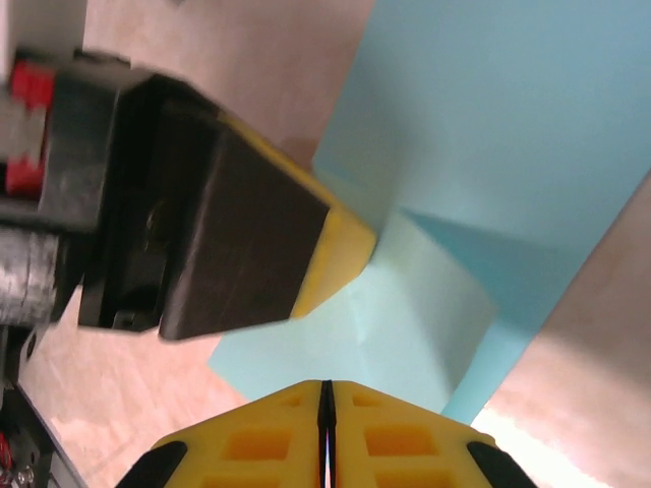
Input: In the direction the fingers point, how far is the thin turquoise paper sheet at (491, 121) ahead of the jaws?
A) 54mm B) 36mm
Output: A
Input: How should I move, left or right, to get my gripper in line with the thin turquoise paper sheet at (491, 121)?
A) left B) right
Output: B
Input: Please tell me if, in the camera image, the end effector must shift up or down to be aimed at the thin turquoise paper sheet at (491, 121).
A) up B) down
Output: A
